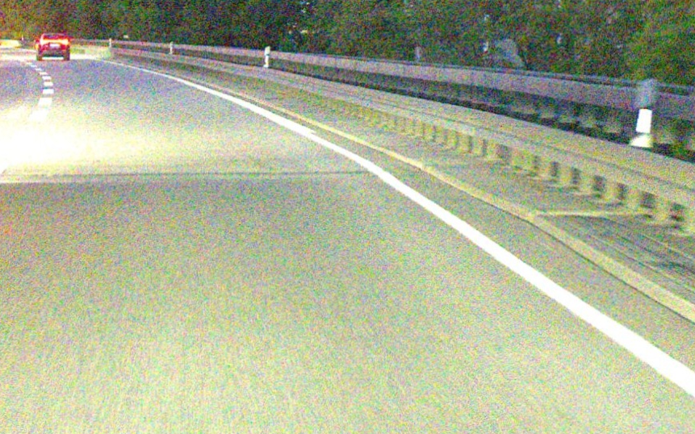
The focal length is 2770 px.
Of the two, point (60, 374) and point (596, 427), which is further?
point (60, 374)

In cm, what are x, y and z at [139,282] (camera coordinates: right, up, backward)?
(-134, -42, -1784)

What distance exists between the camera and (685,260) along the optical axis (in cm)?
1883

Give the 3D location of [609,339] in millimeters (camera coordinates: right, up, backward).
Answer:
(1382, -638, -14695)

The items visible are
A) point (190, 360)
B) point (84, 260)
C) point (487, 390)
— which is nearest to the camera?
point (487, 390)

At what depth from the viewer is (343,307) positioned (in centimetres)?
1626

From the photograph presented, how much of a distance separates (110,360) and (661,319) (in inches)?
147

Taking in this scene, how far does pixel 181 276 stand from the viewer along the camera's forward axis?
1812cm

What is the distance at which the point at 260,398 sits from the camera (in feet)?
39.7

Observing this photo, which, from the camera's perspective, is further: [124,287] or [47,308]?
[124,287]

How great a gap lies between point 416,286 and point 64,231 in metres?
5.26

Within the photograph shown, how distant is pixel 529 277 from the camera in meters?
18.4

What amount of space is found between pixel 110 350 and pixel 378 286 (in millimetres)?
3897

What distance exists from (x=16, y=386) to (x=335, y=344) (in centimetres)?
233

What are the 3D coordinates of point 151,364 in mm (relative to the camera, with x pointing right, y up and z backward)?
(-949, -708, -13366)

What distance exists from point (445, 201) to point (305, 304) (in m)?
10.0

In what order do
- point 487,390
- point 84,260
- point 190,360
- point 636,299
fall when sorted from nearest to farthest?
1. point 487,390
2. point 190,360
3. point 636,299
4. point 84,260

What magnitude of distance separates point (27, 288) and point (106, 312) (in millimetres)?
1473

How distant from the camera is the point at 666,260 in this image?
742 inches

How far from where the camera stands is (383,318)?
15695 millimetres

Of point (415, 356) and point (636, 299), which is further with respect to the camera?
point (636, 299)

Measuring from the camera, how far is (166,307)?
16.1 meters

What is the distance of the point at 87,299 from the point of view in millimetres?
16662
